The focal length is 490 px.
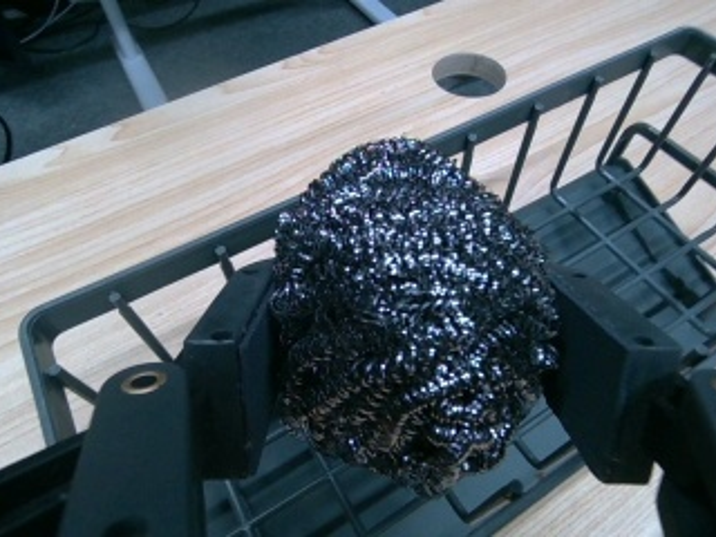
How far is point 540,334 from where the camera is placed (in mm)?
77

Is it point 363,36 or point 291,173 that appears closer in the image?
point 291,173

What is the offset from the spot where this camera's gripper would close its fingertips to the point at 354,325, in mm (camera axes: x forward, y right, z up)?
(-44, -11, -1)

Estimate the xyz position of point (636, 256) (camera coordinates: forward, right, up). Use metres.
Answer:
(0.203, 0.117, 0.005)

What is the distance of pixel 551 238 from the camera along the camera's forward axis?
204mm

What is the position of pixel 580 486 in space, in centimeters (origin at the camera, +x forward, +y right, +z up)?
(18.3, 8.5, -8.3)

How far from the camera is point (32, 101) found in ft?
4.689

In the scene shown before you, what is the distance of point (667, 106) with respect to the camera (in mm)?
307

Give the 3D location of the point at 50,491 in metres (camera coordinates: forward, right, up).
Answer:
(0.061, -0.039, -0.028)

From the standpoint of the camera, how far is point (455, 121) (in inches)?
11.92

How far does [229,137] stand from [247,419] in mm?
253

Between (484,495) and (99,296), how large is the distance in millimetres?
136

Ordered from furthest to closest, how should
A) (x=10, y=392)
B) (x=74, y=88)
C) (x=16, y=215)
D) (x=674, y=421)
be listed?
(x=74, y=88), (x=16, y=215), (x=10, y=392), (x=674, y=421)

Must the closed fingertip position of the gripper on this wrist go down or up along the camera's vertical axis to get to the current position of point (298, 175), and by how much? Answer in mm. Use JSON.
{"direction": "up", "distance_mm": 61}

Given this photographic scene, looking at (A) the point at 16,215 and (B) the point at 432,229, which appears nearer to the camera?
(B) the point at 432,229

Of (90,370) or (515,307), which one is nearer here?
(515,307)

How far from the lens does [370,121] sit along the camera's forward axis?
0.303 m

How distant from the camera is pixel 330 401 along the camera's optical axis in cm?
7.5

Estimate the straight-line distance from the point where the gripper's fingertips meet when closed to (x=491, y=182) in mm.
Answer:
182

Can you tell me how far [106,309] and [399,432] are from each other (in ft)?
0.269

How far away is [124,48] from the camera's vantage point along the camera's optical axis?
56.99 inches

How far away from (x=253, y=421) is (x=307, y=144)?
0.781ft

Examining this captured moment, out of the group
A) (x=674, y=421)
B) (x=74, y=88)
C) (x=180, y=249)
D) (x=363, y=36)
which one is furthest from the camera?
(x=74, y=88)

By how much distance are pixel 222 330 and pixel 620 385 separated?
0.059m

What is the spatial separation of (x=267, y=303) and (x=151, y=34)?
186.7 cm

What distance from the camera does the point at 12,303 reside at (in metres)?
0.231

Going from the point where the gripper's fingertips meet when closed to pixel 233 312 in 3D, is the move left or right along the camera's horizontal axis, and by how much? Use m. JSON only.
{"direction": "left", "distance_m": 0.030}
